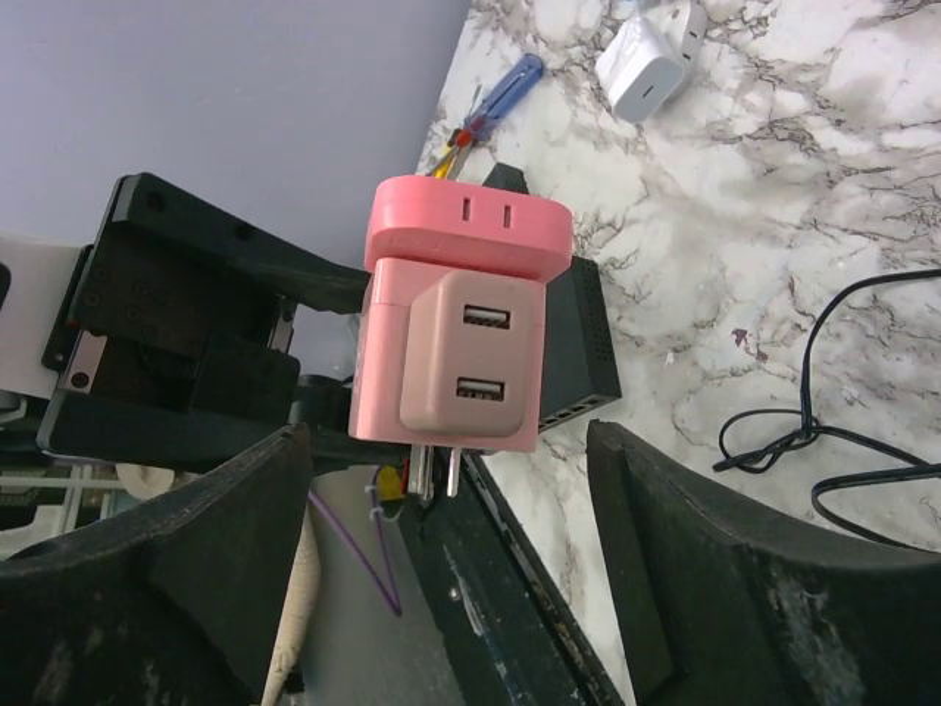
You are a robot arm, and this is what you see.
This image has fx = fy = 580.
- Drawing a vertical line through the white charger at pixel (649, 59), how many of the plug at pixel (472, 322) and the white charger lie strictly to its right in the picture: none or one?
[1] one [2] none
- 2
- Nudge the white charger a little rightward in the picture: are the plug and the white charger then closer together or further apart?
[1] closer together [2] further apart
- 2
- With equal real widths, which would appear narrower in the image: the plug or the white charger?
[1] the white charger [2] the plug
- 1
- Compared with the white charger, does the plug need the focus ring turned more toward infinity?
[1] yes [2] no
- 2
